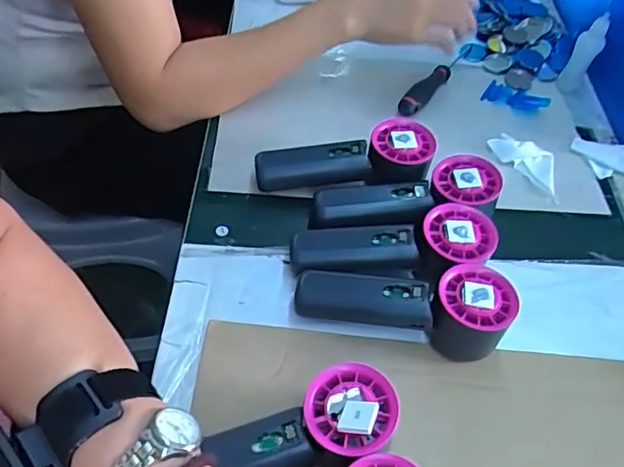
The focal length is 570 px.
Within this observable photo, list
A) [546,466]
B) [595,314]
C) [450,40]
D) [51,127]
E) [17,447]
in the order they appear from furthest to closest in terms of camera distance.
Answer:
[51,127]
[450,40]
[595,314]
[546,466]
[17,447]

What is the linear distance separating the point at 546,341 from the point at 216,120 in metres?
0.371

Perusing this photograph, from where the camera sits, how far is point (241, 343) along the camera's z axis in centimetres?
42.3

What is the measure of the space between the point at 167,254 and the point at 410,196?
1.679ft

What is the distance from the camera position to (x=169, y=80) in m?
0.541

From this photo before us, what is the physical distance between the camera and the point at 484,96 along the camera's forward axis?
0.624 m

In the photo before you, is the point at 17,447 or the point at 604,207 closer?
the point at 17,447

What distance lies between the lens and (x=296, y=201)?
0.519m

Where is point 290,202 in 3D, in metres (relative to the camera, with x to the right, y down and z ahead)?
(-0.020, -0.028, 0.518)

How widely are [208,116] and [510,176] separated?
0.308 m

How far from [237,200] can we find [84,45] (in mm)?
283

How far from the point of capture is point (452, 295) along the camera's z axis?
0.409 m

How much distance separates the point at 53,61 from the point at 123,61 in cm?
15.5

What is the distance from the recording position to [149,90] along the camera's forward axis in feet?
1.815

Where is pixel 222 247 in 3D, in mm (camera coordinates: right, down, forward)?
(-76, 12, 479)

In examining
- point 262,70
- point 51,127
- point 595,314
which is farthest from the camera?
point 51,127

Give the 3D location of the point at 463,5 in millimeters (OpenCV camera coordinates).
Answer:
(150, -226, 560)

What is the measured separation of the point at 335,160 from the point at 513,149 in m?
0.194

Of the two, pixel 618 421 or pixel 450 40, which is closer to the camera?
pixel 618 421

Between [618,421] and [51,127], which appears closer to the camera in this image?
[618,421]

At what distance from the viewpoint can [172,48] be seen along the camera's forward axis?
1.710ft

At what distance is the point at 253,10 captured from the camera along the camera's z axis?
2.457 feet

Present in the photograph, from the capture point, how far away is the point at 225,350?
0.420m
